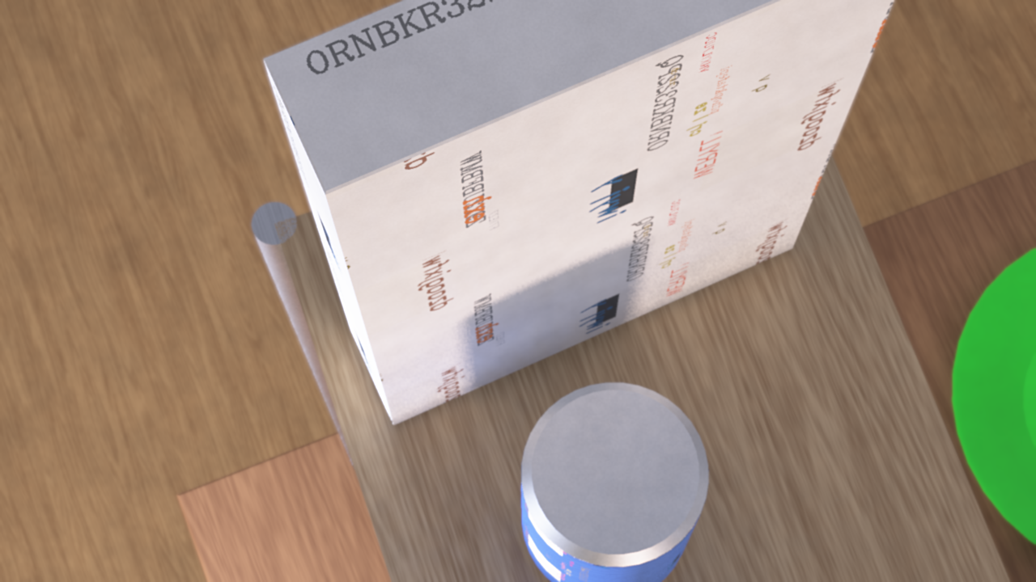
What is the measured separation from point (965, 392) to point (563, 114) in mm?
882

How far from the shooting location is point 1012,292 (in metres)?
1.464

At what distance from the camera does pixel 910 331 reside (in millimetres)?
1474

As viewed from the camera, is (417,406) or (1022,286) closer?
(417,406)

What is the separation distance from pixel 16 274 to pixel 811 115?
5.876 feet

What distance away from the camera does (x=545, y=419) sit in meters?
0.788

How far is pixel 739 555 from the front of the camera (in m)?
0.881

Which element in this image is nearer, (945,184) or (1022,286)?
(1022,286)

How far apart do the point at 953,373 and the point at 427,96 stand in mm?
911

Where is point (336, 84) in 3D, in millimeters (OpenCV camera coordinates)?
(-56, -63, 608)

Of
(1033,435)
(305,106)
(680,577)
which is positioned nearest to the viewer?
(305,106)

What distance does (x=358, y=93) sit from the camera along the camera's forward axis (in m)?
0.607

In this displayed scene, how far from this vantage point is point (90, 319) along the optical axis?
2.367 metres

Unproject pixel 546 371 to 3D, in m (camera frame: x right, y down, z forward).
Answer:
(0.013, 0.037, 0.905)

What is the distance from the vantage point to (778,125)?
735mm

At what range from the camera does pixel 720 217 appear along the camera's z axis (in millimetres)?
817

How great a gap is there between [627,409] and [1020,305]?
0.753m
